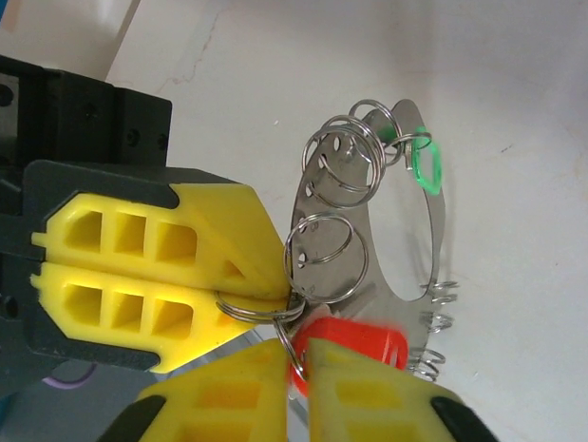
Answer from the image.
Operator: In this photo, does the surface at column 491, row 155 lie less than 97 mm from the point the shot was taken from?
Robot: no
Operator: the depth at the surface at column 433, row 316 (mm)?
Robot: 246
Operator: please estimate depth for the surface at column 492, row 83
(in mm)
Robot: 247
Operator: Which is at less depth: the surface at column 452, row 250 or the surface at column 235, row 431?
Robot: surface at column 235, row 431
